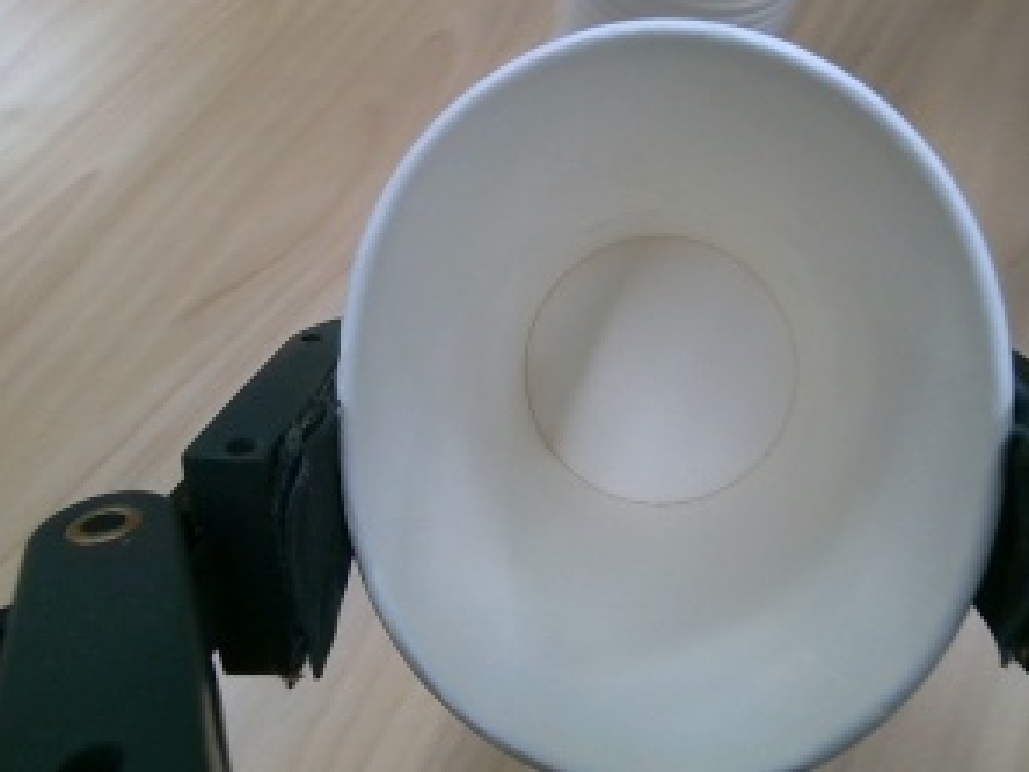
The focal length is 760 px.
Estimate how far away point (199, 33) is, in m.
0.270
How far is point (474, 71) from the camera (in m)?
0.277
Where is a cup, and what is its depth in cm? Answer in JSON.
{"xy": [672, 408], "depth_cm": 13.0}
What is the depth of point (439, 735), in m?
0.195
